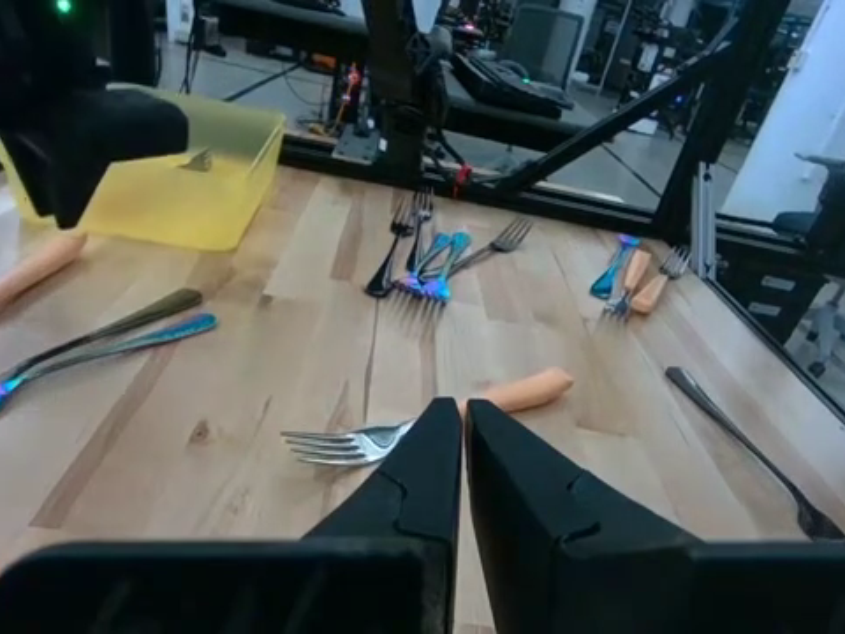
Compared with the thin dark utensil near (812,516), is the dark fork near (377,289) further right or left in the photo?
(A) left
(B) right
(A)
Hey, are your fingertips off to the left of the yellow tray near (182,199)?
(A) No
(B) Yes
(A)
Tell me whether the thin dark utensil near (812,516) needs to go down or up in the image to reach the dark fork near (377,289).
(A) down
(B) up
(B)
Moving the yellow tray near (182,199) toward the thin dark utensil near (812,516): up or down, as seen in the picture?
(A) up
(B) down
(B)
